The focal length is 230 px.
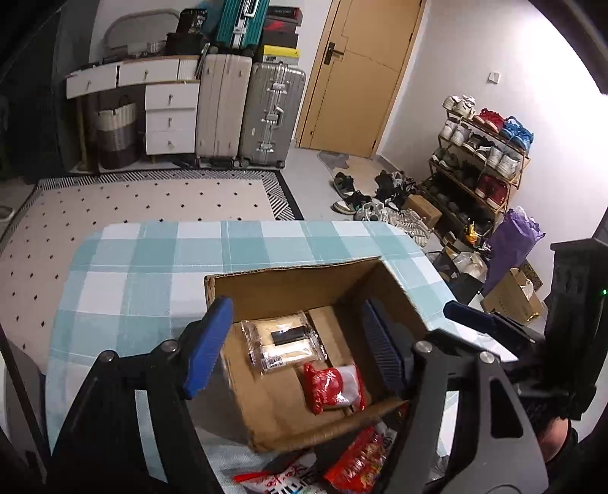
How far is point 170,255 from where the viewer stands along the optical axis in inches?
14.81

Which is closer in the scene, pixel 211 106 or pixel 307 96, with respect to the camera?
pixel 211 106

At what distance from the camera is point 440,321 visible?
44.3cm

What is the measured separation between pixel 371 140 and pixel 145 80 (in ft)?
8.721

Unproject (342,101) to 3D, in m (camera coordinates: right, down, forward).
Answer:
(0.489, -1.612, 2.334)

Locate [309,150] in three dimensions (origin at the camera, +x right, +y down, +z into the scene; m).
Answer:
(0.115, -1.067, 2.629)

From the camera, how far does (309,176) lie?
2.071 m

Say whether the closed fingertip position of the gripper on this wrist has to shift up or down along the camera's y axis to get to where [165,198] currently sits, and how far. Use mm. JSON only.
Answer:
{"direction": "up", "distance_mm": 330}

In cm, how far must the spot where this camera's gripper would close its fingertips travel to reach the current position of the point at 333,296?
24.2

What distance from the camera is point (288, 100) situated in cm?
164.9

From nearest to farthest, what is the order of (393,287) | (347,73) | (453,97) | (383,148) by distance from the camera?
(393,287) → (453,97) → (347,73) → (383,148)

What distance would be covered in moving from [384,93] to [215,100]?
6.759ft

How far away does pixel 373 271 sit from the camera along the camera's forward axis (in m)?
0.340

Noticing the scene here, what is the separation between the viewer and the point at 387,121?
2639 millimetres

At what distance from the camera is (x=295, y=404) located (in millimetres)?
258

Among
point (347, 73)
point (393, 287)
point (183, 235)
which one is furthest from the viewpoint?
point (347, 73)

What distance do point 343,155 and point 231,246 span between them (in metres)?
2.670

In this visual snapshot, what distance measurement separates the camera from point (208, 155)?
1794 mm

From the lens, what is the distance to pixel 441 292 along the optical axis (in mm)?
519

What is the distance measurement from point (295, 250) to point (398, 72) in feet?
9.772

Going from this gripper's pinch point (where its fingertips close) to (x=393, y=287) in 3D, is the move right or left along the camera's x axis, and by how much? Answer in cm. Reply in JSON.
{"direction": "right", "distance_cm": 12.8}

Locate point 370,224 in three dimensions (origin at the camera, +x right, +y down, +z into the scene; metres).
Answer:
(0.206, -0.050, 0.666)

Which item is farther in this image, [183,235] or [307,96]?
[307,96]

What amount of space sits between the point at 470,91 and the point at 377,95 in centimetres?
117.8

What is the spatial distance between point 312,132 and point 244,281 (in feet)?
8.565

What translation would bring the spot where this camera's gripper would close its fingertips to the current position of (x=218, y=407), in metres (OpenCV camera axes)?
(-0.098, 0.167, 0.091)

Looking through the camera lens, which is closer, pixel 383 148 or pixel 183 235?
pixel 183 235
